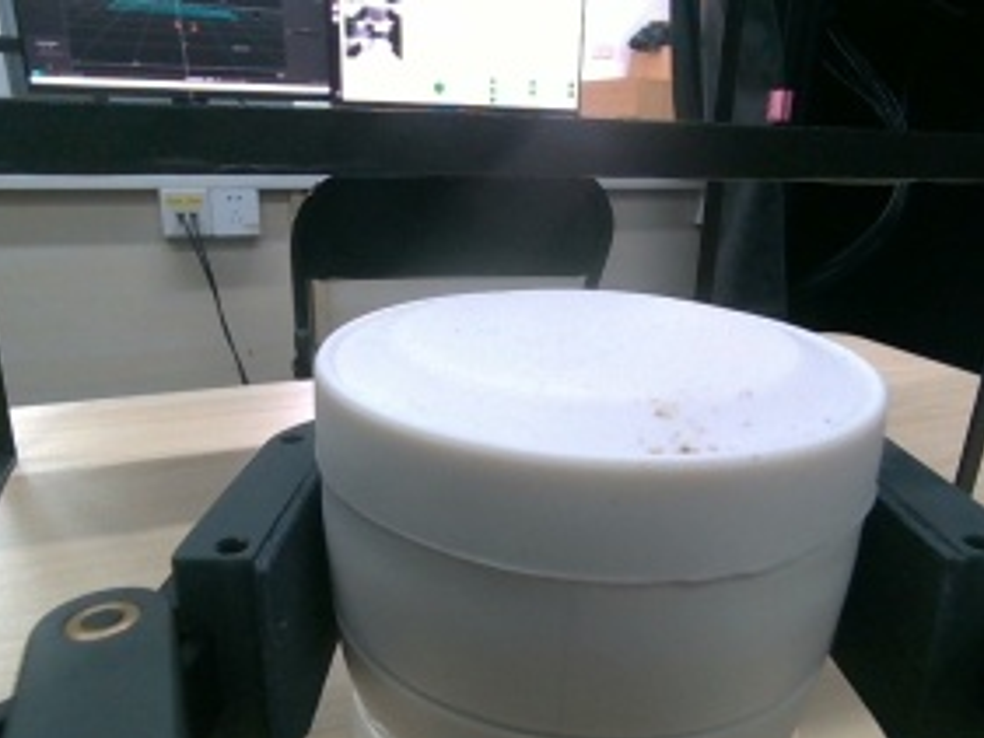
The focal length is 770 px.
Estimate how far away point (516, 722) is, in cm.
6.8
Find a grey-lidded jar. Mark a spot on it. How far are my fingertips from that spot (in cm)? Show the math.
Where the fingertips would meet: pixel (561, 471), depth ≈ 11.4 cm
Grey-lidded jar: pixel (597, 508), depth ≈ 6.0 cm
Forward = object depth - fingertip depth = 6.0 - 11.4 = -5.4 cm
Right of the fingertips ≈ -0.2 cm
Down from the fingertips ≈ -0.1 cm
Distance = sqrt(forward^2 + right^2 + down^2) = sqrt((-5.4)^2 + (-0.2)^2 + (-0.1)^2) = 5.4 cm
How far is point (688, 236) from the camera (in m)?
1.736
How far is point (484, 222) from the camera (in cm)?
98.9
